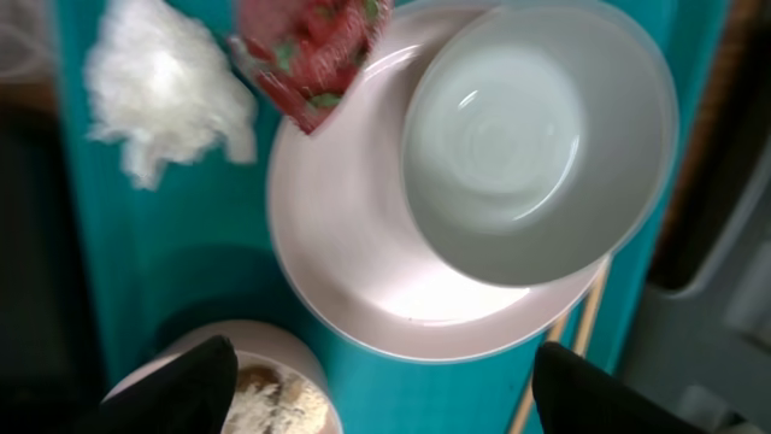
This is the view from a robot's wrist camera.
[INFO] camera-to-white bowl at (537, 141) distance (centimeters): 19.7
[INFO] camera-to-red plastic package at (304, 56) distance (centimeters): 14.2
